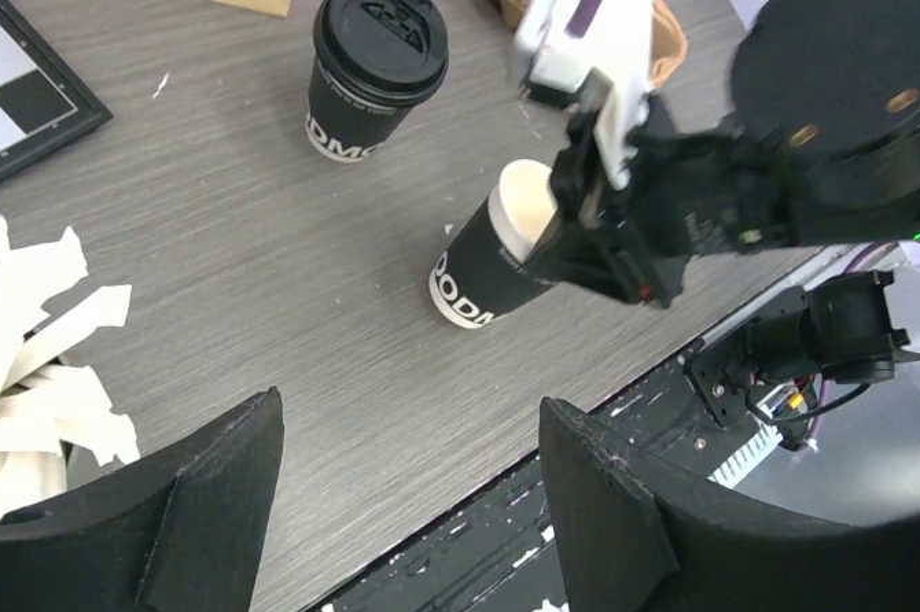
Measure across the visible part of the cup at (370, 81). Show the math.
Actual span ≈ 8.7 cm
Endpoints: (311, 81), (441, 81)
Apparent span = 441 - 311 = 130 px
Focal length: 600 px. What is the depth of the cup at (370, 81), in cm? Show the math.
Depth = focal length × actual span / apparent span = 600 × 8.7 / 130 = 40.2 cm
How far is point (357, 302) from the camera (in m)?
0.449
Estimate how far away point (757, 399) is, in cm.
56.9
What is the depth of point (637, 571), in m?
0.083
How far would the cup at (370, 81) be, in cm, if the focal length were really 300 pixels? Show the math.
Depth = focal length × actual span / apparent span = 300 × 8.7 / 130 = 20.1 cm
